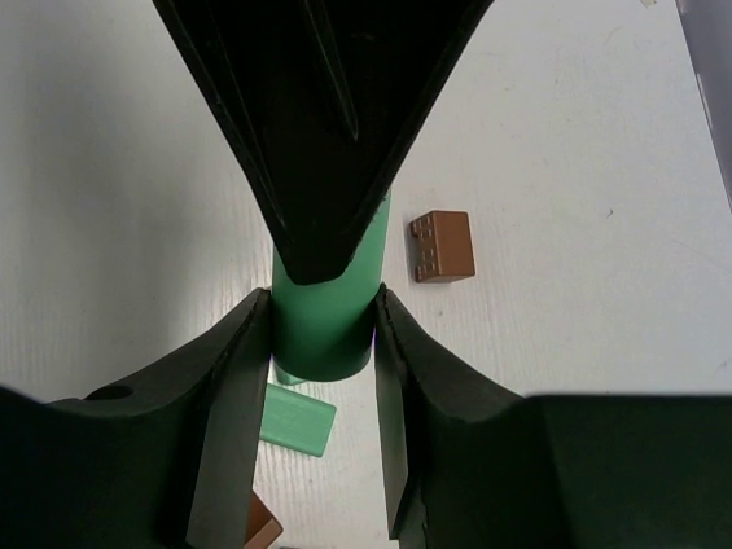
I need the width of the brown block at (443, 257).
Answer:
~3.8 centimetres
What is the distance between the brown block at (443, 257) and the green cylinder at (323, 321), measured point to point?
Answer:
~21.4 centimetres
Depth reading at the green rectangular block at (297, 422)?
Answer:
~28.8 centimetres
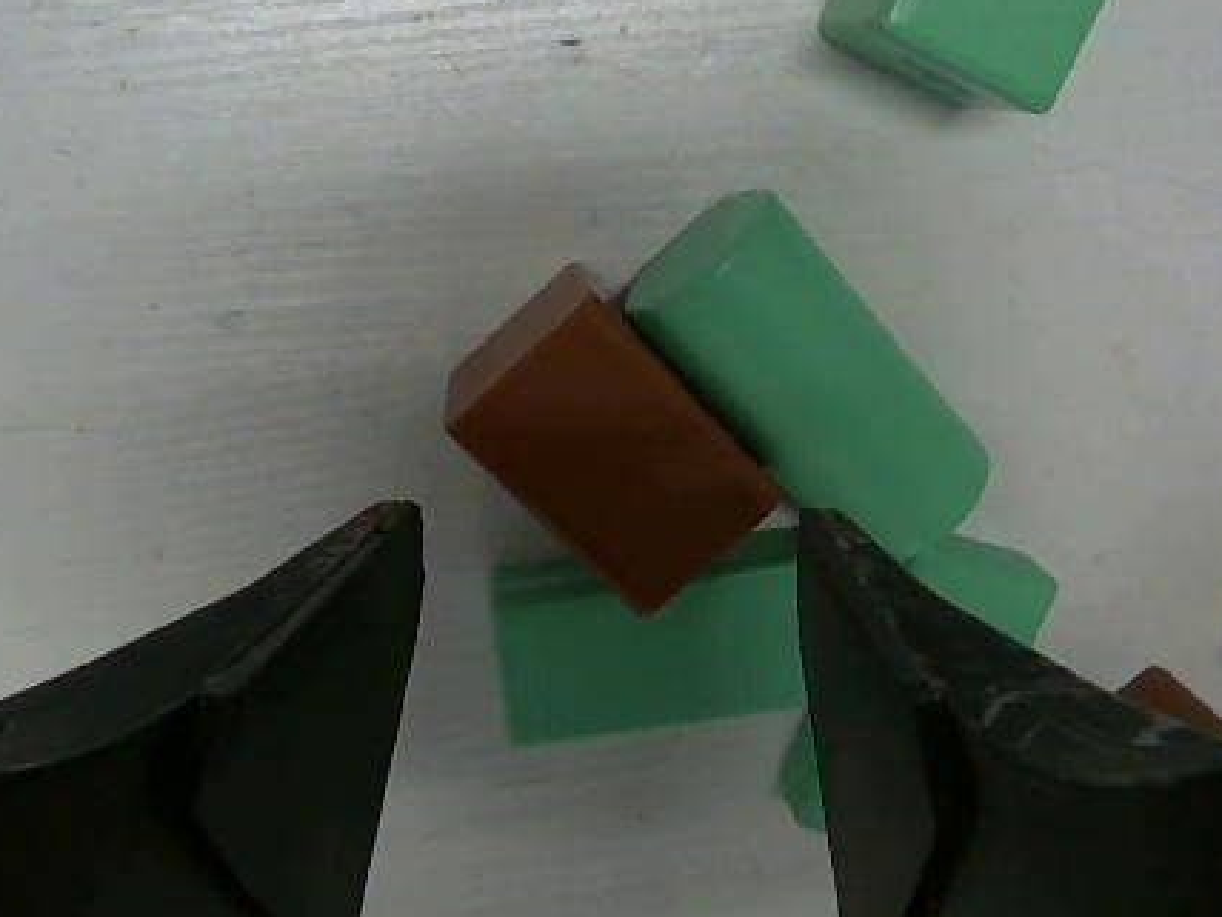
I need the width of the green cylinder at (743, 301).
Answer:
~2.8 centimetres
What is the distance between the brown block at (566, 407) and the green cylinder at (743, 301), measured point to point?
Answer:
~3.0 centimetres
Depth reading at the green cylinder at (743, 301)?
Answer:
~16.4 centimetres
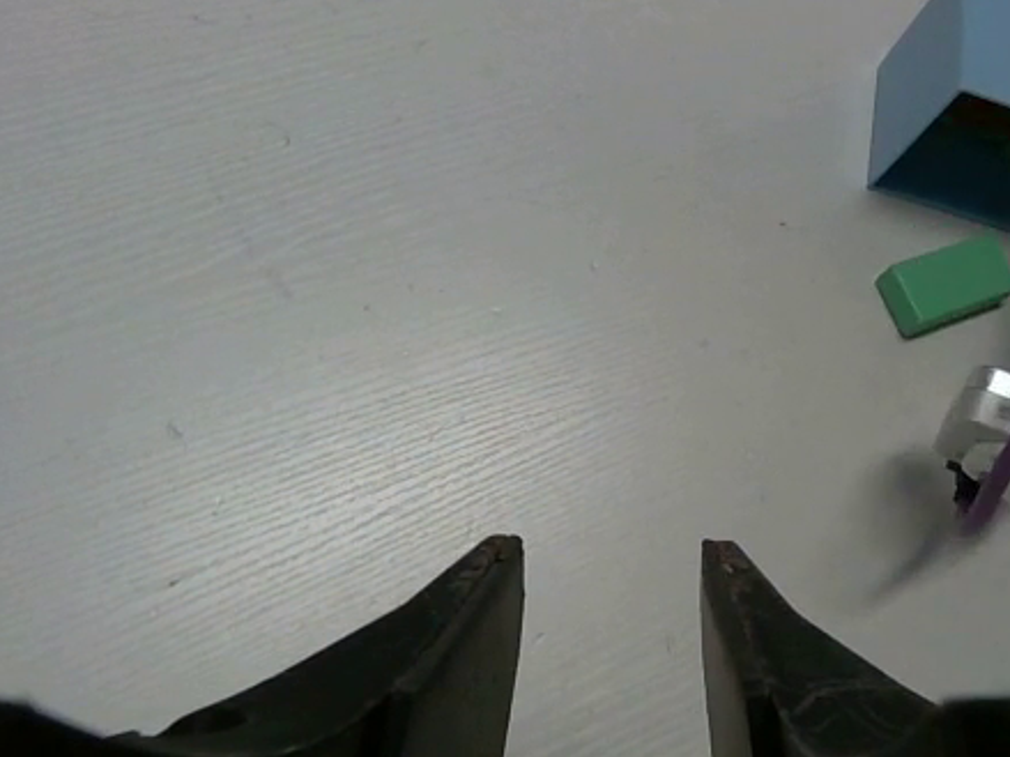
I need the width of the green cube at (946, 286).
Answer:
~3.1 centimetres
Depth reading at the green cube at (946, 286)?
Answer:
~38.6 centimetres
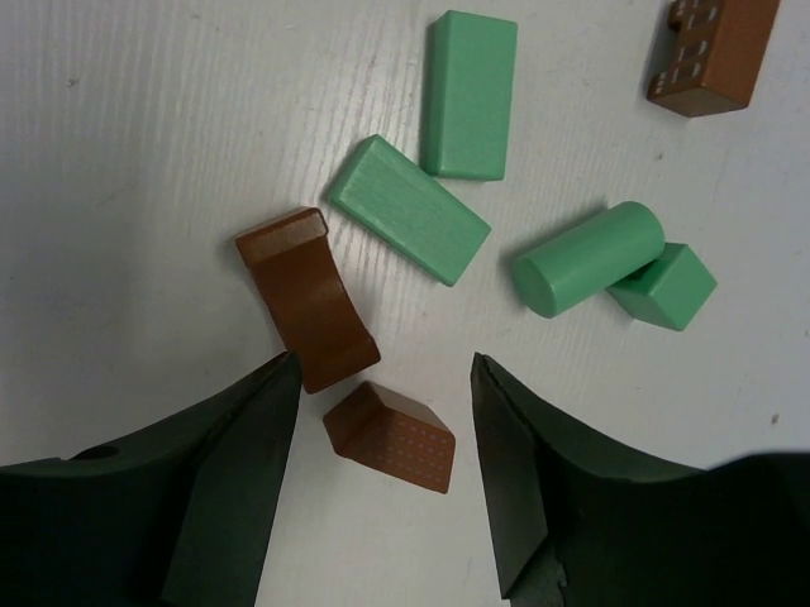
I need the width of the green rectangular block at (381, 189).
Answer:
~2.8 centimetres
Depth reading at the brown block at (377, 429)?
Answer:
~18.3 centimetres
